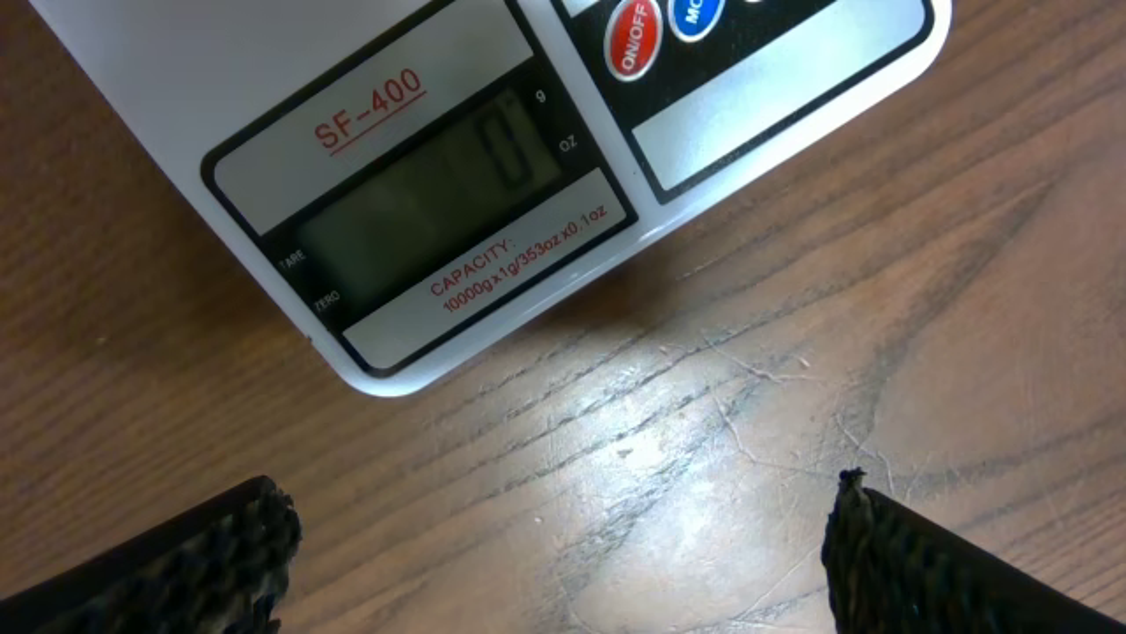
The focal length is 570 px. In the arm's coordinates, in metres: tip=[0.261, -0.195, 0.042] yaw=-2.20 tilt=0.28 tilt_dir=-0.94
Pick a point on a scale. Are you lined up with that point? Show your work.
Scale: at (431, 155)
Going straight down, the gripper lands at: (544, 408)
Offset right in the image ≈ -0.024 m
Offset up in the image ≈ 0.060 m
Image right, in the arm's axes = (cos(yaw), sin(yaw)) = (cos(-2.20), sin(-2.20)) = (-0.589, -0.808)
Image up, in the arm's axes = (-sin(yaw), cos(yaw)) = (0.808, -0.589)
Move = offset right * image right + offset up * image up = -0.024 * (-0.589, -0.808) + 0.060 * (0.808, -0.589) = (0.063, -0.016) m
Goal = tip + move = (0.261, -0.195) + (0.063, -0.016) = (0.324, -0.211) m
Distance to move = sqrt(0.063^2 + (-0.016)^2) = 0.065 m
Lined up (within 0.02 m)? 0.065 >= 0.02, so no
